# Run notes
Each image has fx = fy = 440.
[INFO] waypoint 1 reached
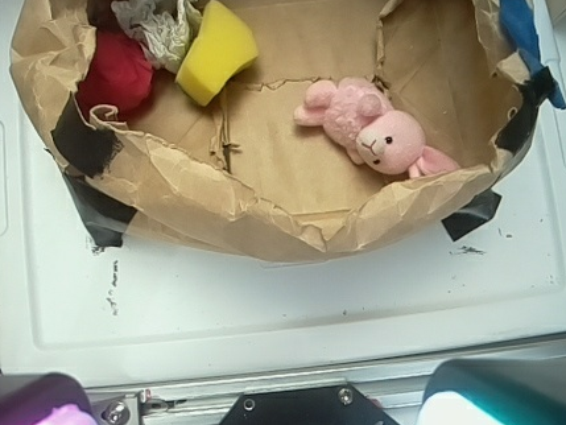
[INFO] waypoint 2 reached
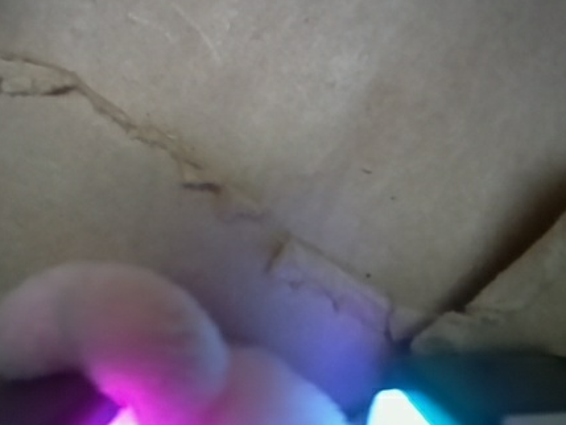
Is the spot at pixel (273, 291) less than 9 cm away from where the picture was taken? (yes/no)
Yes
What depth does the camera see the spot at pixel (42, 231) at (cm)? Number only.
6.9
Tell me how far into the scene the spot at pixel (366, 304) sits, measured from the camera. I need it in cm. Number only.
7.5
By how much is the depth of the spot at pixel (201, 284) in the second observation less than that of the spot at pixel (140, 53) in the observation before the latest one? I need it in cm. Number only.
20.5
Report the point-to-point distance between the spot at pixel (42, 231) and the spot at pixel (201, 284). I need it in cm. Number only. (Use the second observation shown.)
2.8
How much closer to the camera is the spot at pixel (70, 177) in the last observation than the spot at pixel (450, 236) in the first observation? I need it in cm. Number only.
24.7
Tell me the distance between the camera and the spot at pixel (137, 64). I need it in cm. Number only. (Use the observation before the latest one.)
27.4
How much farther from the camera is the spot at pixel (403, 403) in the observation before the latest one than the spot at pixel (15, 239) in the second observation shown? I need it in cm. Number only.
22.6
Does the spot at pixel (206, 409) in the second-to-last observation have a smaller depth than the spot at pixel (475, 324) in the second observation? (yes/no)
No
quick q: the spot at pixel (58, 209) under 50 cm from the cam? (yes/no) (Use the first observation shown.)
Yes
